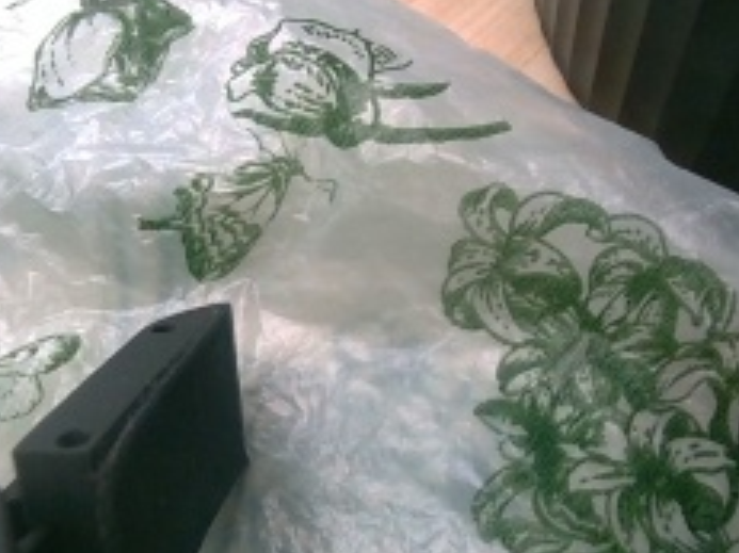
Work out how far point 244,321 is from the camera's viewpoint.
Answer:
I'd say 101 millimetres.
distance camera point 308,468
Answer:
The depth is 89 millimetres.
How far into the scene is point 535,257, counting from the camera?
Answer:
It's 99 millimetres away.
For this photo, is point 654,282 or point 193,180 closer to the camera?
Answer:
Point 654,282, I think.
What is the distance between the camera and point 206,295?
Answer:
I'd say 104 millimetres.
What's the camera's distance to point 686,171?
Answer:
Depth: 111 millimetres.
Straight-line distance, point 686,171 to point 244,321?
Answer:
~75 millimetres
